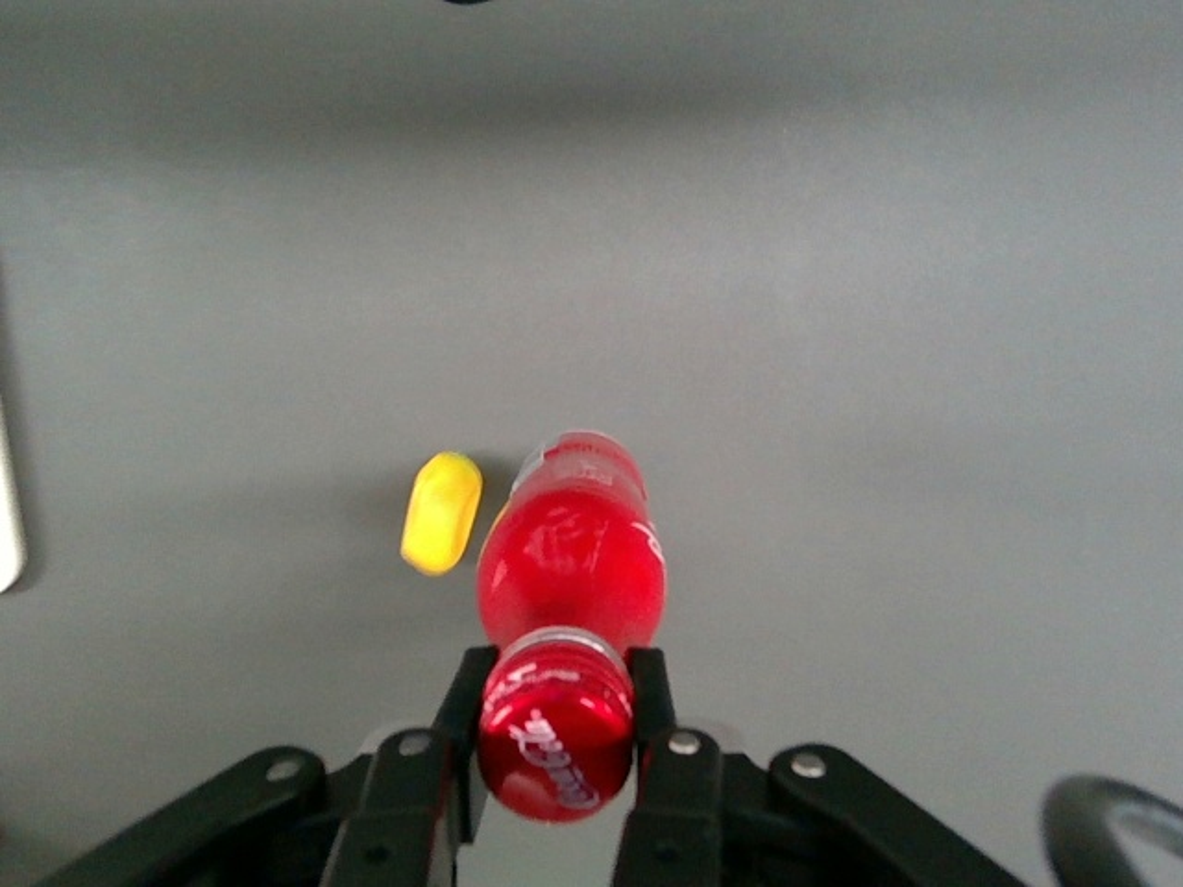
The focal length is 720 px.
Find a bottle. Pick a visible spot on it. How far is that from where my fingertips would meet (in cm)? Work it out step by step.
Where the fingertips would meet: at (555, 689), depth ~ 15.5 cm
Bottle: at (573, 564), depth ~ 16.4 cm
Forward = object depth - fingertip depth = 16.4 - 15.5 = 0.9 cm
Right of the fingertips ~ 0.4 cm
Down from the fingertips ~ -2.6 cm
Distance = sqrt(forward**2 + right**2 + down**2) = sqrt(0.9**2 + 0.4**2 + (-2.6)**2) = 2.8 cm
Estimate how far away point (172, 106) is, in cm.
45.2
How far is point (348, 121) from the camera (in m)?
0.46
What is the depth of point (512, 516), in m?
0.19
